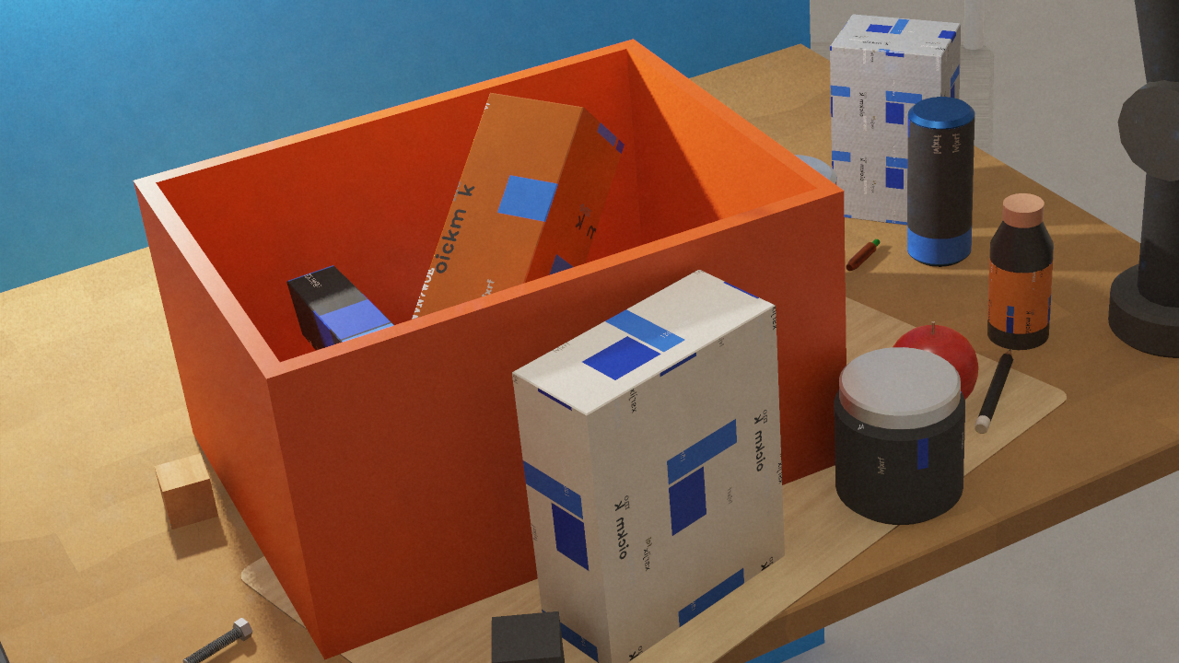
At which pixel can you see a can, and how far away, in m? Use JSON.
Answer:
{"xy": [939, 180], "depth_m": 1.559}

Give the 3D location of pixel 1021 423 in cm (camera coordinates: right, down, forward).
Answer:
(31.4, 6.7, 141.1)

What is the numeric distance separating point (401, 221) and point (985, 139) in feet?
4.267

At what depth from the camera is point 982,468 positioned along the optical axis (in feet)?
4.500

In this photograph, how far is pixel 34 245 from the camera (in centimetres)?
169.6

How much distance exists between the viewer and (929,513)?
131.3cm

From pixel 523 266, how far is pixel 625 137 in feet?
0.896

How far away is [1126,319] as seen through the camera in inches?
57.95

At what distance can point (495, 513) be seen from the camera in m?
1.264

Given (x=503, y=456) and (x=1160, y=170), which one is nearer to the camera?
(x=503, y=456)

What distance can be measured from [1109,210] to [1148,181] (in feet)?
6.331

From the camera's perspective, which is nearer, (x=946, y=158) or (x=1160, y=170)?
(x=1160, y=170)

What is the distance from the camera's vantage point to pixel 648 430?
115.8 cm

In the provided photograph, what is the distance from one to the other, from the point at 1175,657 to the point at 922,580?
46.98 inches

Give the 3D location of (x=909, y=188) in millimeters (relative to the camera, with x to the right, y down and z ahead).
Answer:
(262, -117, 1585)

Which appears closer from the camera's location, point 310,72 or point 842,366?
point 842,366

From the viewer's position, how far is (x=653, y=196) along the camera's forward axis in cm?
153.2

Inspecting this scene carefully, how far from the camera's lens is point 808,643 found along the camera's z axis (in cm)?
243.2
